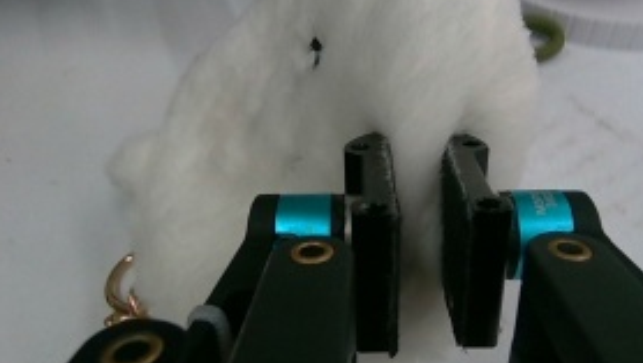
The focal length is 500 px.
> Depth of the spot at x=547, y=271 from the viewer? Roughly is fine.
approximately 7 centimeters
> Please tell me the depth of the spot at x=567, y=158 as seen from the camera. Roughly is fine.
approximately 20 centimeters
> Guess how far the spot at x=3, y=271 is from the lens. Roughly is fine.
approximately 18 centimeters
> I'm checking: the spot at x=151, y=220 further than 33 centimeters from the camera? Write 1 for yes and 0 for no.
0
